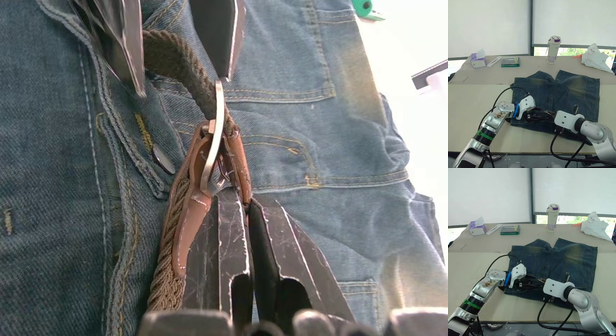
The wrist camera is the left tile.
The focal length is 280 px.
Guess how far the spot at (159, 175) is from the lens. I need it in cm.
13.4
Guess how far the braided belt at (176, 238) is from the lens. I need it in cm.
10.7
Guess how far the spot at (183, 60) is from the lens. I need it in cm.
11.9
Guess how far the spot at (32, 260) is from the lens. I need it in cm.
10.1
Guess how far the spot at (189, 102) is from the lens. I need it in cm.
16.4
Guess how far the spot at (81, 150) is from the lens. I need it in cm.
12.1
